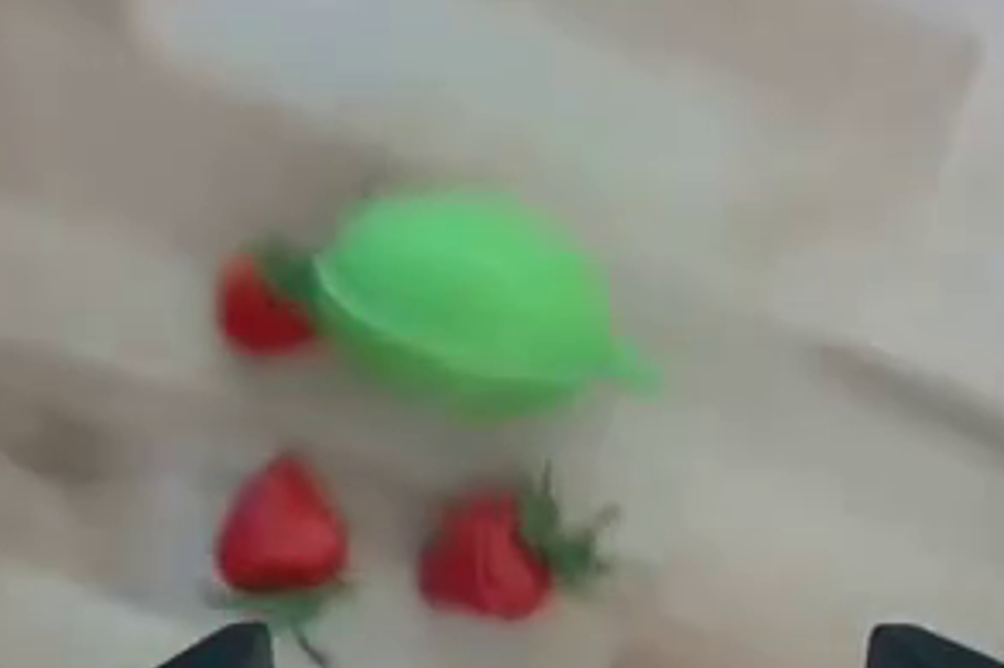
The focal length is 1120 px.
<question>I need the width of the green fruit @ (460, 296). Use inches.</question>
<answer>Best guess: 2.6in.</answer>
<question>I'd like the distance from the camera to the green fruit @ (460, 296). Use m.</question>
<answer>Roughly 0.249m.</answer>
